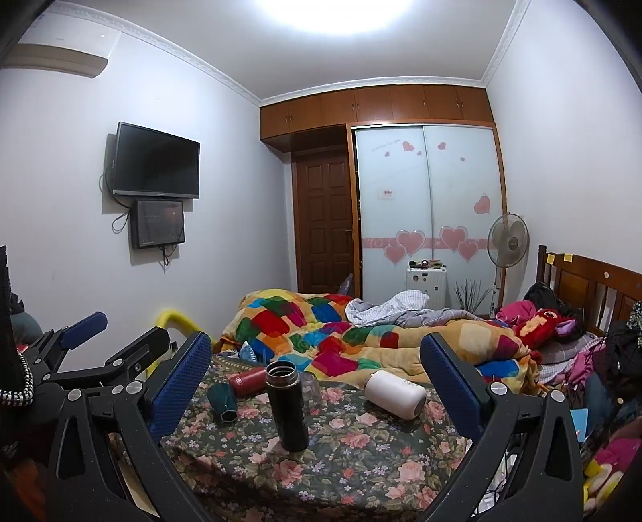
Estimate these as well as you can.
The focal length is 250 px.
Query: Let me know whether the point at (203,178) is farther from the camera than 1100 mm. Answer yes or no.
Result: yes
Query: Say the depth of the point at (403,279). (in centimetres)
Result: about 229.4 cm
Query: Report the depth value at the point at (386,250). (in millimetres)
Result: about 2328 mm
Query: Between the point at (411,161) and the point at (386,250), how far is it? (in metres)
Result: about 0.915 m
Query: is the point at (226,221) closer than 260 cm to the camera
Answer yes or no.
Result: yes
